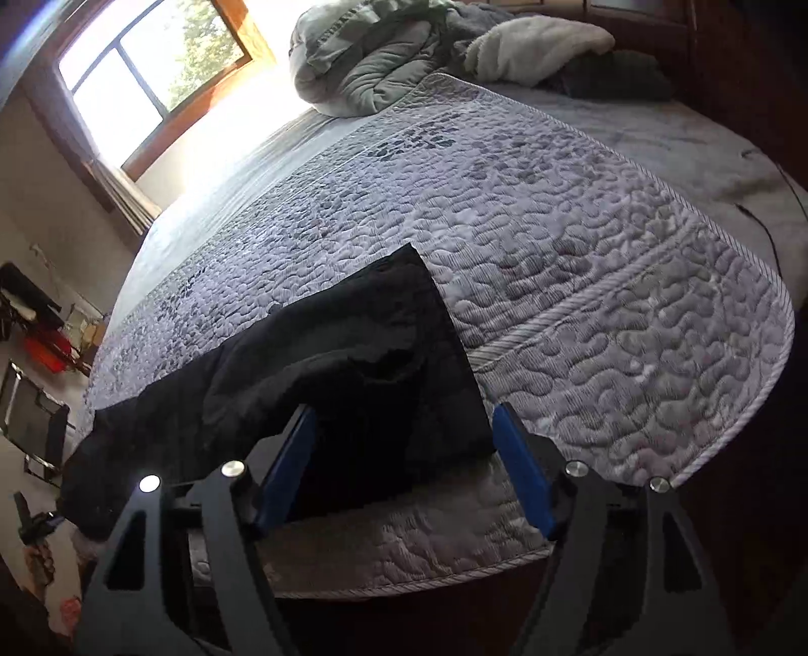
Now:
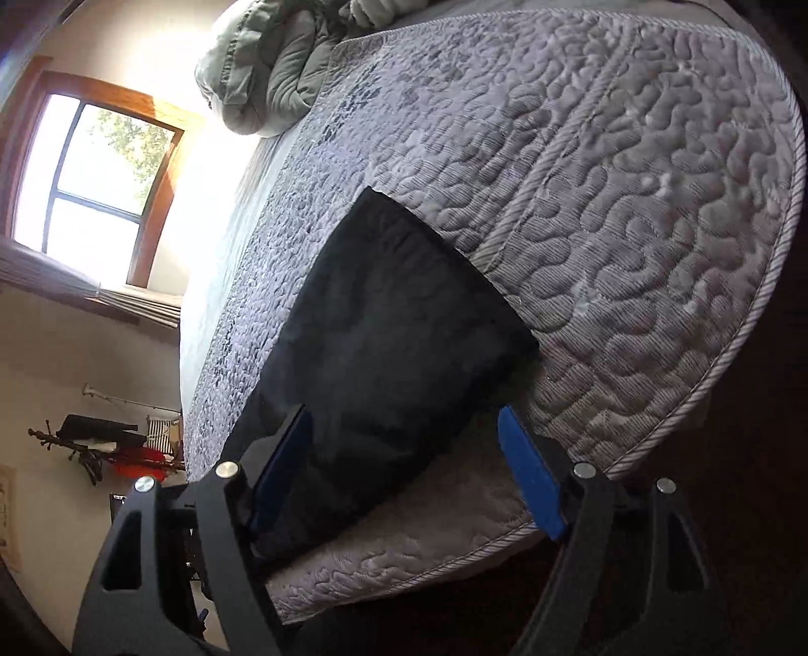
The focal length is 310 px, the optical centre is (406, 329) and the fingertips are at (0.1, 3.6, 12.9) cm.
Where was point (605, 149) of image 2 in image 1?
[617, 322]
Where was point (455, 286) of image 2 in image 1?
[451, 376]
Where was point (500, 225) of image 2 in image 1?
[504, 339]
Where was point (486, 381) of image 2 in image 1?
[449, 460]
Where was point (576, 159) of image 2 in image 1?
[591, 319]
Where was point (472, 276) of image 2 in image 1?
[465, 372]
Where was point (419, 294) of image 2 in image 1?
[414, 361]
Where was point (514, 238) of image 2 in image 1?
[511, 357]
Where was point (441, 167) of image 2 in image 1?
[479, 260]
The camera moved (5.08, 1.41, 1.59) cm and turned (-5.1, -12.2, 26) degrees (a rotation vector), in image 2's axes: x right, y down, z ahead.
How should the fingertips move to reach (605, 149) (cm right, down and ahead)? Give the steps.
Same point in image 1: (617, 322)
Lens distortion: too large to triangulate
Estimated depth ≈ 14.2 cm
Right of the camera ≈ 12.7 cm
Down from the camera ≈ -11.5 cm
From the fingertips = (right, down, depth) - fingertips = (12.7, -11.5, 14.2) - (0.1, 3.6, 12.9) = (12.6, -15.1, 1.3) cm
Would the fingertips close on that exact spot? no
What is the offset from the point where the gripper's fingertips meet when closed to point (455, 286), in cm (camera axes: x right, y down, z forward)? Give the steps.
Same point in image 1: (451, 376)
Lens distortion: small
Without the rotation = (451, 376) rotated by (5.1, 12.2, -26) degrees = (530, 310)
Disparity in x = 530 - 455 = 75 px
Pixels from centre = 530 - 406 = 124 px
Depth = (focal length * move right - pixels from centre * move ahead) / disparity = (310 * 5.08 - 124 * 1.59) / 75 = (1574.8 - 197.16) / 75 = 1377.64 / 75 = 18.4 cm
Right of the camera = (x - centre x) * depth / focal length = (455 - 406) * 18.4 / 310 = 2.9 cm
Down from the camera = (y - centre y) * depth / focal length = (286 - 329) * 18.4 / 310 = -2.6 cm
From the fingertips = (right, down, depth) - fingertips = (2.9, -2.6, 18.4) - (0.1, 3.6, 12.9) = (2.8, -6.2, 5.5) cm
Would the fingertips close on that exact spot? no
